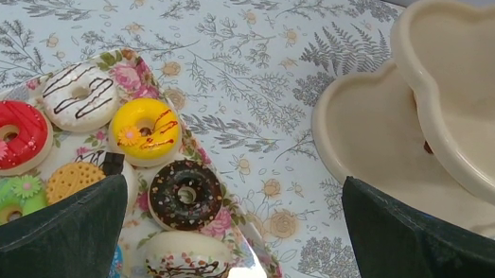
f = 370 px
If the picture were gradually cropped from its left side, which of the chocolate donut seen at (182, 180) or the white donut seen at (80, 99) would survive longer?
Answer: The chocolate donut.
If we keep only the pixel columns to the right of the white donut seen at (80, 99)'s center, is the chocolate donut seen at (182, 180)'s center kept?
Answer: Yes.
